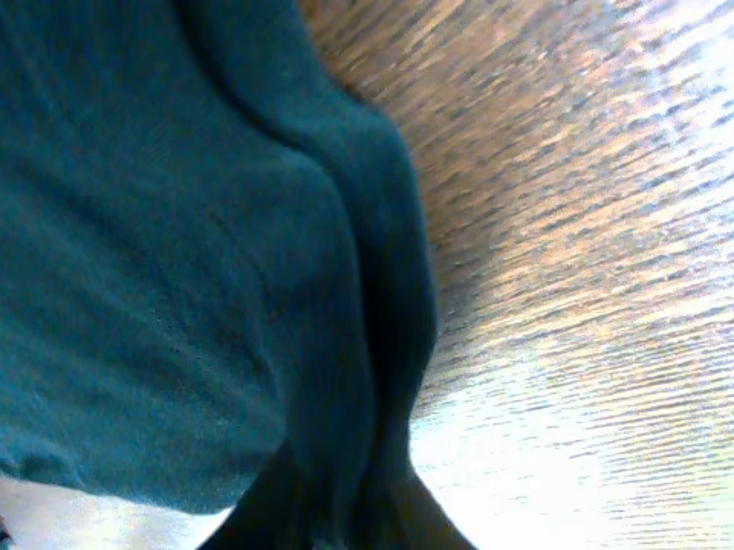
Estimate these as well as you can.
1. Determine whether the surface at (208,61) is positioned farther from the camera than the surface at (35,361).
No
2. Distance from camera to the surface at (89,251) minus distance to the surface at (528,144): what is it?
28 mm
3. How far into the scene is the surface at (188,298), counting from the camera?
86 mm
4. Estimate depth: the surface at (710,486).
85 mm
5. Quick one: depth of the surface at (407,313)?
77 mm
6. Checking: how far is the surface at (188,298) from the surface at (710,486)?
94 mm
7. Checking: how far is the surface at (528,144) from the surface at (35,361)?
120 mm
